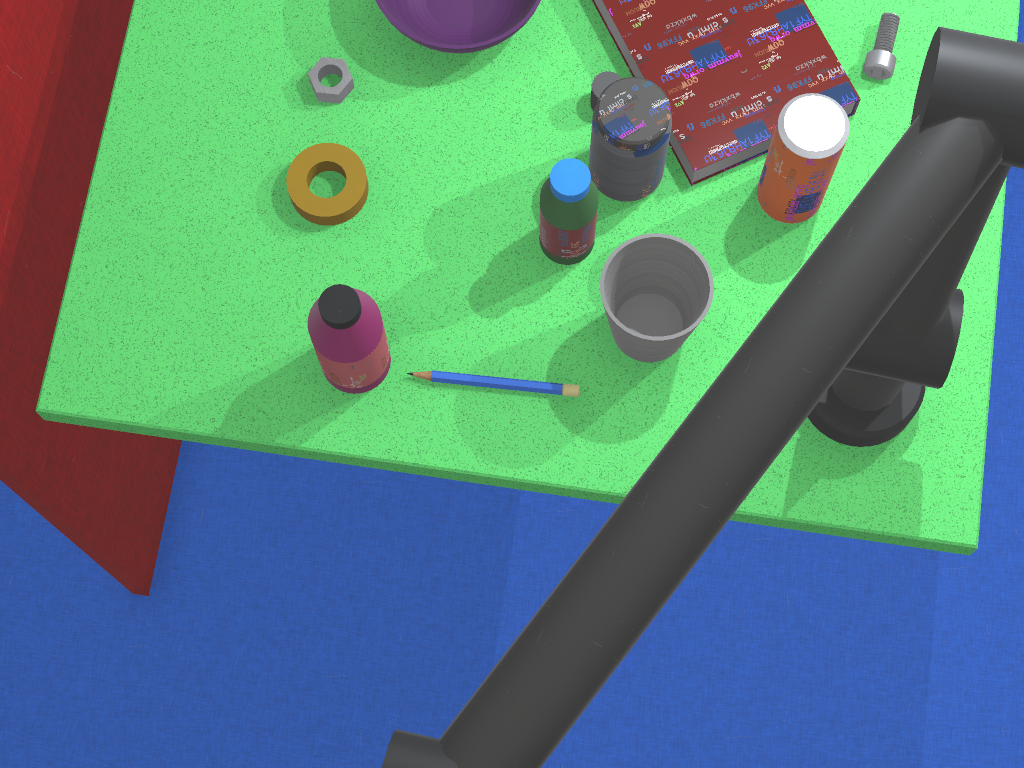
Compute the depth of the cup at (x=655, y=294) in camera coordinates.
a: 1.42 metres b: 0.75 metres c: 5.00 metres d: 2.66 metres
a
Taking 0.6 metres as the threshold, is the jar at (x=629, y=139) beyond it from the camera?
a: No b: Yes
b
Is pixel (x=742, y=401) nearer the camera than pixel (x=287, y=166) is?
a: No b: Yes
b
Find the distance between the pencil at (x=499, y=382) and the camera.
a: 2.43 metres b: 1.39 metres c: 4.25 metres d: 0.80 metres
b
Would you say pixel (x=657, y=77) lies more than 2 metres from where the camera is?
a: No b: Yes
a
